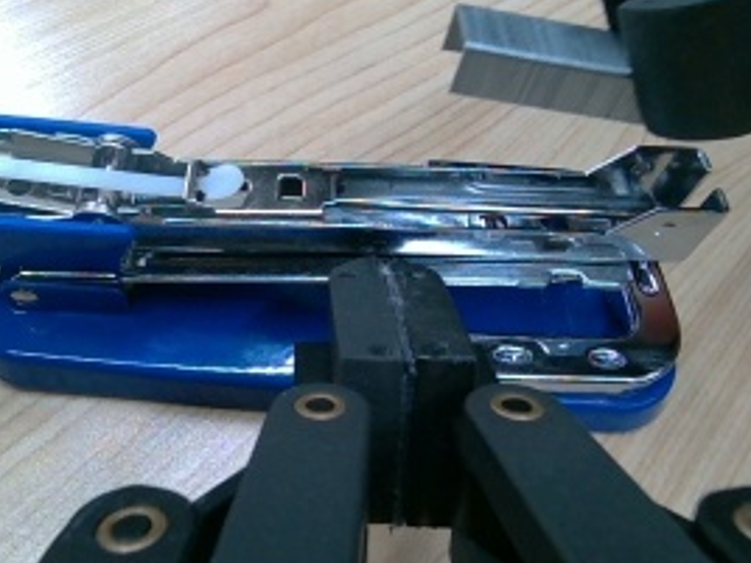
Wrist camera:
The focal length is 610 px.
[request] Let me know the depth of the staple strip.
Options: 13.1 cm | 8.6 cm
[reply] 8.6 cm
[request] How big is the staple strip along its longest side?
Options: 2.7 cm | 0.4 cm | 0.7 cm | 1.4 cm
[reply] 2.7 cm
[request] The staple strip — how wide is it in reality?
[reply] 1.3 cm
